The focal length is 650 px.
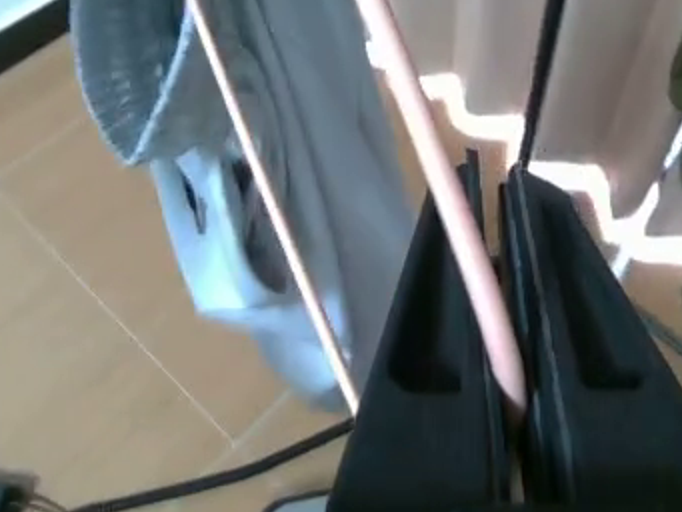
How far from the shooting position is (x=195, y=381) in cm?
117.5

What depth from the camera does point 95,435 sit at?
117.5 cm

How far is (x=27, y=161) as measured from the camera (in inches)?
56.19

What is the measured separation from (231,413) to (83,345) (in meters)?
0.309

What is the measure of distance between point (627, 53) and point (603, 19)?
0.081 meters

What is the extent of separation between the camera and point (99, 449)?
3.821 feet

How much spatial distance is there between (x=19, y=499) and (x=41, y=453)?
0.239 ft

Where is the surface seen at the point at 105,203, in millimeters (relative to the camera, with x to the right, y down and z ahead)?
(-452, -106, 1348)

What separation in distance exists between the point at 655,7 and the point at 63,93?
1210 mm

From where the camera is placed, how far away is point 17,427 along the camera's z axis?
1.210 metres

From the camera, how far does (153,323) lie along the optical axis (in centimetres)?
123.1

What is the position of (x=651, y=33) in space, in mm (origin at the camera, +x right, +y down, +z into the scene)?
(448, -324, 872)

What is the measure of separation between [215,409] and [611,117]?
83.8 centimetres

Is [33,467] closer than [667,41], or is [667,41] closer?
[667,41]

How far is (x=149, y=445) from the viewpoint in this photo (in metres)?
1.149

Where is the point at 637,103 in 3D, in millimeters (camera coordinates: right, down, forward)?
(479, -248, 985)

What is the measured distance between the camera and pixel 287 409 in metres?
1.127

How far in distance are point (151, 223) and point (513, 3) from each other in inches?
30.91

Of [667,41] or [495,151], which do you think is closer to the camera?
[667,41]

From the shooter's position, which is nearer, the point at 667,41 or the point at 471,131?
the point at 667,41

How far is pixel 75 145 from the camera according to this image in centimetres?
141.8
